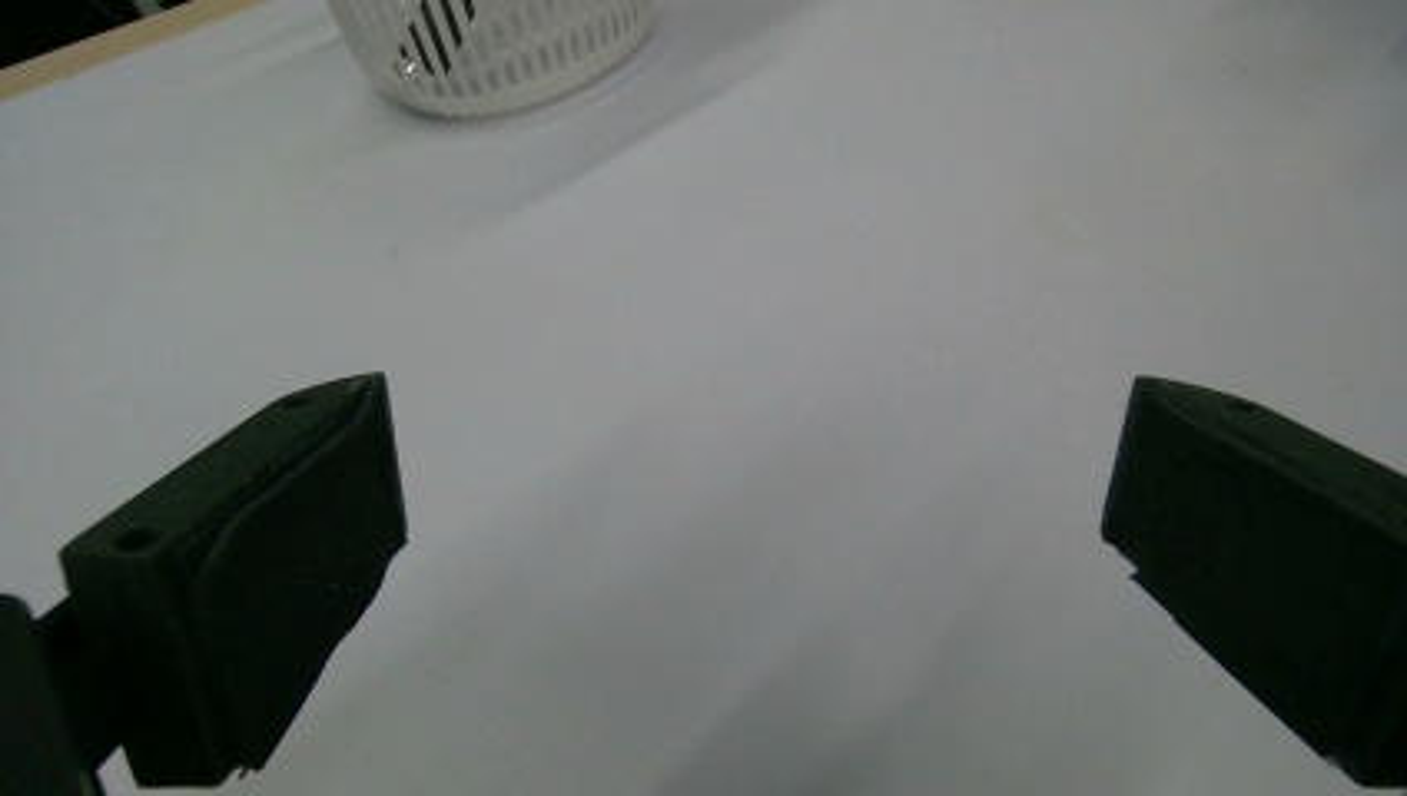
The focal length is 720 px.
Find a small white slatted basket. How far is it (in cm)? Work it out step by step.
Location: (456, 58)
Edge pixels: (356, 58), (622, 58)
Apparent span = 622 - 356 = 266 px
Actual span ≈ 10.0 cm
Distance = focal length × actual span / apparent span = 720 × 10.0 / 266 = 27.1 cm
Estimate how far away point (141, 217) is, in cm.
25.4
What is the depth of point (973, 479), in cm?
16.8
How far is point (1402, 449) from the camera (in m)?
0.166
